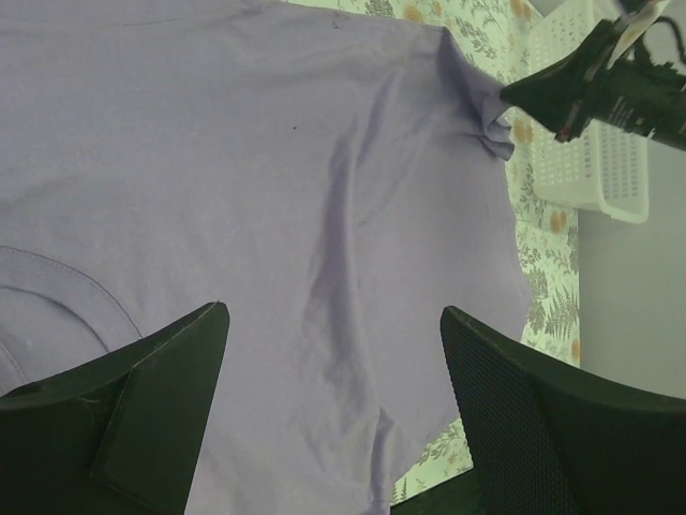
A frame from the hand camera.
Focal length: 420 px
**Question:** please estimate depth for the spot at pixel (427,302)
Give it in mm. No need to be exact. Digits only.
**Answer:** 466

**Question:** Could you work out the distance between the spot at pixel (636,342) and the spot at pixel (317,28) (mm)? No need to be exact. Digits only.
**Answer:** 755

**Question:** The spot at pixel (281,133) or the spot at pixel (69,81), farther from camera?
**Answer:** spot at pixel (281,133)

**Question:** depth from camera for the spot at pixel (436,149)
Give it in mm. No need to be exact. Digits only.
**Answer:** 490

